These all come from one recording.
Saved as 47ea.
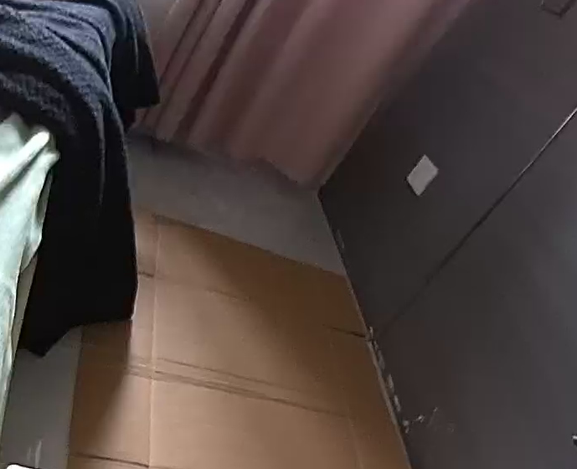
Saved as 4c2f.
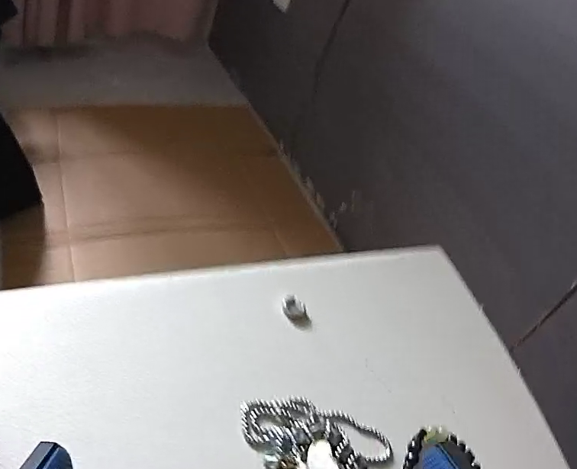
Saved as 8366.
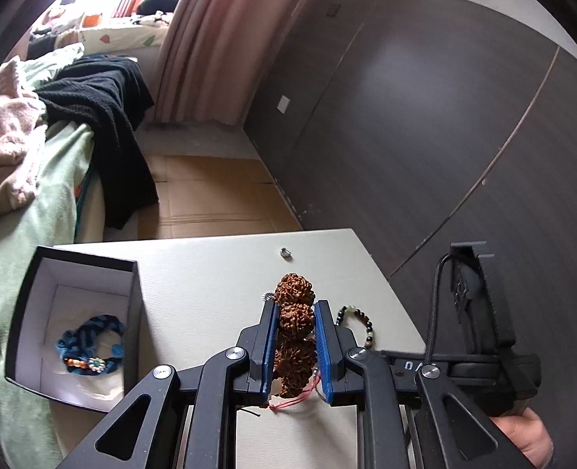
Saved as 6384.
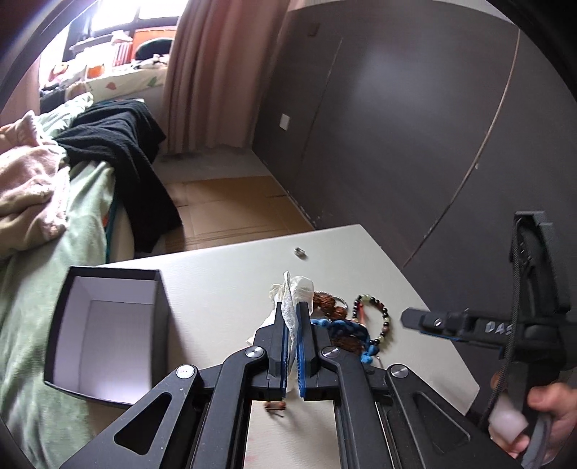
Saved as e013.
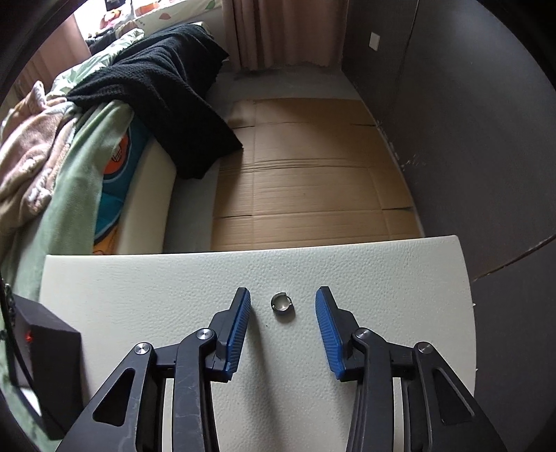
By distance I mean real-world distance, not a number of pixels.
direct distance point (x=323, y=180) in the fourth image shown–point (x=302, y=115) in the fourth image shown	16 inches
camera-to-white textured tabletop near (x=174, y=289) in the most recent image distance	5 inches
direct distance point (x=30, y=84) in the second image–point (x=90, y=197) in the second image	21 inches
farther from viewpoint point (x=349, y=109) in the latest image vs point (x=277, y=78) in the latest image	Point (x=277, y=78) in the latest image
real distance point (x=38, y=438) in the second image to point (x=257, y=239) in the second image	31 inches
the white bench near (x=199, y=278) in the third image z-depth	9 inches
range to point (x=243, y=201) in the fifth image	27 inches
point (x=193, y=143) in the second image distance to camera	45 inches
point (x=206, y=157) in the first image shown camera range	63 inches
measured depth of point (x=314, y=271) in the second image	12 inches
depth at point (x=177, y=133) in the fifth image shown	19 inches
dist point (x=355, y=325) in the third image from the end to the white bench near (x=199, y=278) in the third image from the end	7 inches
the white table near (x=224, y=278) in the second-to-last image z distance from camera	10 inches
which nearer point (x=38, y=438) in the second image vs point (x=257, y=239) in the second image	Point (x=38, y=438) in the second image
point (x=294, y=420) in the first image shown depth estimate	37 inches
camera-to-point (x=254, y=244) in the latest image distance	24 inches
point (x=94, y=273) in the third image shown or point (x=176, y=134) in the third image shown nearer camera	Point (x=94, y=273) in the third image shown
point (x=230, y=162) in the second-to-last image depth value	55 inches
